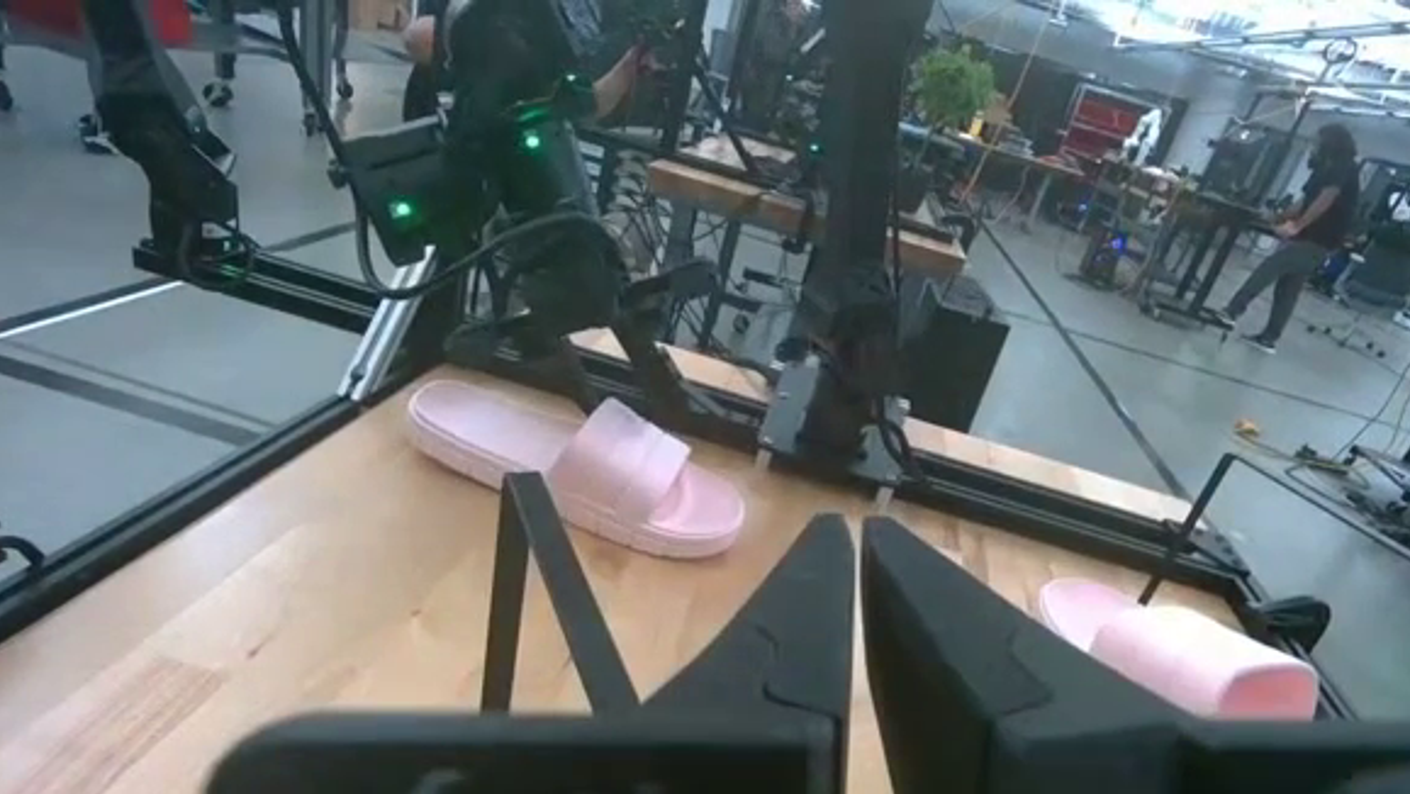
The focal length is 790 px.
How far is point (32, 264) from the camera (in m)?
2.360
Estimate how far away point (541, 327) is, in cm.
49.1
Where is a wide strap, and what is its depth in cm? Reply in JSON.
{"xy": [617, 466], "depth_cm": 50.5}
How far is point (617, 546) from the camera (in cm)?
50.7
